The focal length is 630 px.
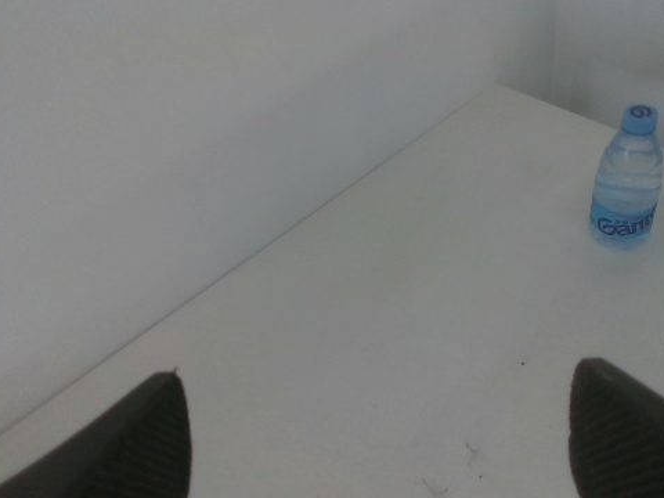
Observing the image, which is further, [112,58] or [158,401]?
[112,58]

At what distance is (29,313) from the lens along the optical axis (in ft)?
2.07

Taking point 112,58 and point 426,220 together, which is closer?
point 112,58

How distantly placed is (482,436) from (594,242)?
0.27 meters

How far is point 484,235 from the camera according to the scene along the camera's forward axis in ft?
2.42

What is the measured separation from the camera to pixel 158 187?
655mm

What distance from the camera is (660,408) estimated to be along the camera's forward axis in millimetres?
93

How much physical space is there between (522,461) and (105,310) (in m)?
0.45

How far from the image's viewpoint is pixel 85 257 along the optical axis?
2.101ft

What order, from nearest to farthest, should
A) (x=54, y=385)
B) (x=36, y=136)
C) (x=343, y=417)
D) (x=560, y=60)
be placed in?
(x=36, y=136) < (x=343, y=417) < (x=54, y=385) < (x=560, y=60)

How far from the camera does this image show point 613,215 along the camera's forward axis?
0.63 meters

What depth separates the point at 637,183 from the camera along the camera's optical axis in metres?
0.60

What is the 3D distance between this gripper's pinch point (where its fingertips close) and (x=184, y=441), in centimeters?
3.6

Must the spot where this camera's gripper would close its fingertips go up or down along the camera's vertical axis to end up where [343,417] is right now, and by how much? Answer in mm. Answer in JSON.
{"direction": "down", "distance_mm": 133}

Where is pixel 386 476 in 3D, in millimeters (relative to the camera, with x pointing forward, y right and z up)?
(561, 49, -204)

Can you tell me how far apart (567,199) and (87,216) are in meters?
0.53

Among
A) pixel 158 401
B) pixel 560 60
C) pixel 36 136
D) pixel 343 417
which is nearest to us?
pixel 158 401

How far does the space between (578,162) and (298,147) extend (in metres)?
0.35

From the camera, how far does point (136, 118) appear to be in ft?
1.96

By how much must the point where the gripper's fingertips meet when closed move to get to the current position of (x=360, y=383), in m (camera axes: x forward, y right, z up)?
(0.519, 0.020, -0.106)

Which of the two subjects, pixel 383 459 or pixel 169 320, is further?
pixel 169 320

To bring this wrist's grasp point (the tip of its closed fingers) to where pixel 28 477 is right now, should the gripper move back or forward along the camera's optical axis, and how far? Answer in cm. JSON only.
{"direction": "back", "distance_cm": 3.6}

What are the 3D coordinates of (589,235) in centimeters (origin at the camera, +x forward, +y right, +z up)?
(69.7, 29.1, 1.5)

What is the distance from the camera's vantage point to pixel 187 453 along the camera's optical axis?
116 millimetres

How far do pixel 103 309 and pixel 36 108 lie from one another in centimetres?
24.0

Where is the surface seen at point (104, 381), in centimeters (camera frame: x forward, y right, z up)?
(70.3, -24.9, -14.5)

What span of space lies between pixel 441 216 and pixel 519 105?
235 mm
